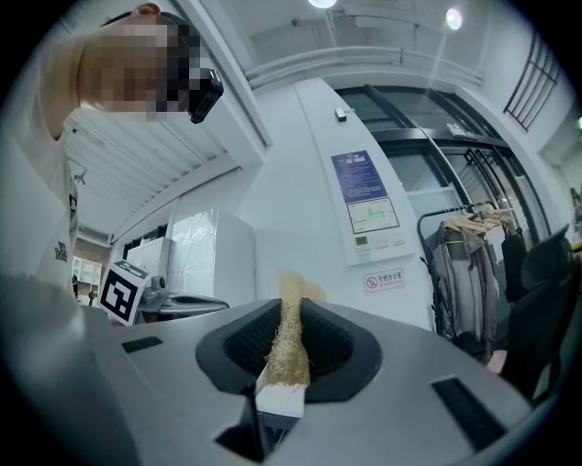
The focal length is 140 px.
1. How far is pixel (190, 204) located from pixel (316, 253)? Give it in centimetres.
147.3
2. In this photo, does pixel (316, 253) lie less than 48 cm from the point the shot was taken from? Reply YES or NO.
NO
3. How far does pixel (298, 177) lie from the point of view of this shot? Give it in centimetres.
104.0
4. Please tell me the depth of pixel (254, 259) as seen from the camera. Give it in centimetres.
92.6
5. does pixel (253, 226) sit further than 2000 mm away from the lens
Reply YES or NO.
NO
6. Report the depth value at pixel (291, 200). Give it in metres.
0.996
